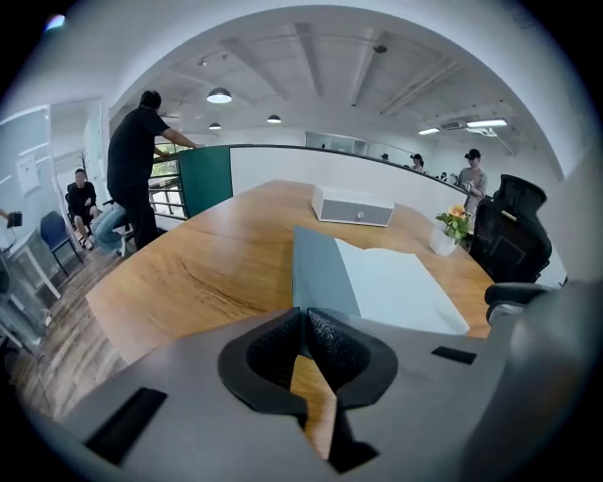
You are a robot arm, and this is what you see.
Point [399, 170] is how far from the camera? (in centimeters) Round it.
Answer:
About 75 centimeters
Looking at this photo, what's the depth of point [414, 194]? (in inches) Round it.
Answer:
About 32 inches
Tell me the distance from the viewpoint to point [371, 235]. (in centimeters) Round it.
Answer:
About 39 centimeters
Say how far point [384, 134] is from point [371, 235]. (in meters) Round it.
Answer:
About 6.03 meters
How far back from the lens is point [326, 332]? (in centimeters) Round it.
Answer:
About 8 centimeters
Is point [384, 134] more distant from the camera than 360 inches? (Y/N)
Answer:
N
